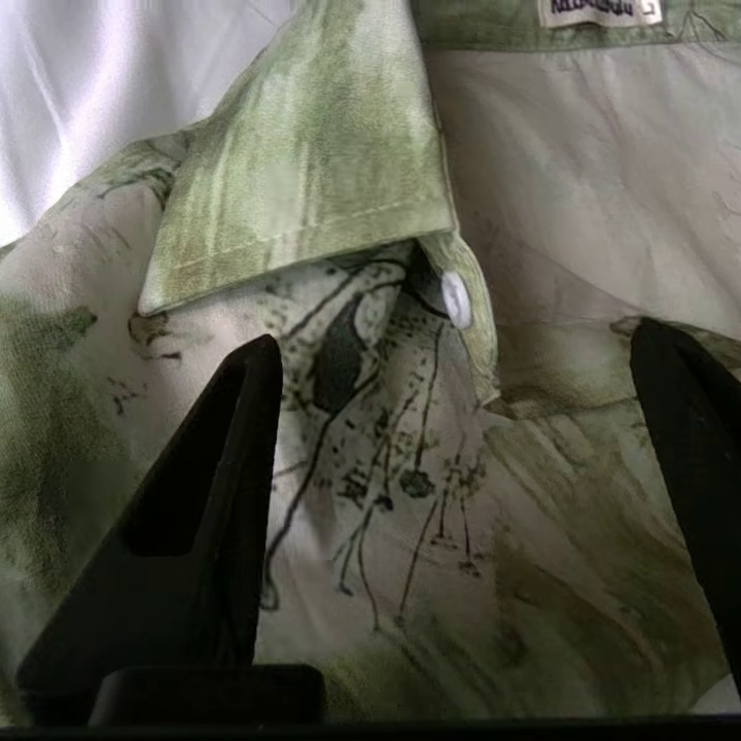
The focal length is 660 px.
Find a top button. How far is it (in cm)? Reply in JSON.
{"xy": [455, 300], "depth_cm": 13.7}
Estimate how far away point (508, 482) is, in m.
0.17
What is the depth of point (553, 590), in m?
0.15
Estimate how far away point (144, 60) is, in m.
0.17
